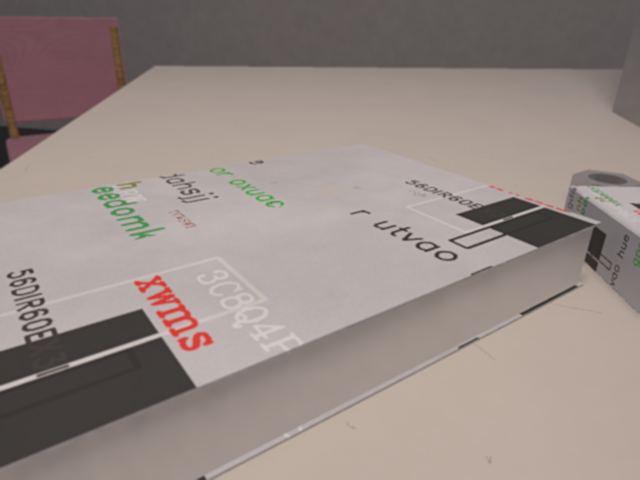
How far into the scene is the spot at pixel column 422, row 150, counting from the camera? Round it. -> 16 inches
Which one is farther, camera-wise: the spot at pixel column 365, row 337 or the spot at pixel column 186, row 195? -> The spot at pixel column 186, row 195
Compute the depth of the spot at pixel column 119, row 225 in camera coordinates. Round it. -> 7 inches
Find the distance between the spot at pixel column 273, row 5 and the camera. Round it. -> 123 inches
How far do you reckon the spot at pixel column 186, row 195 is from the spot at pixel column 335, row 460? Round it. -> 5 inches
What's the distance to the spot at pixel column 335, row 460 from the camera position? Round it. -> 5 inches
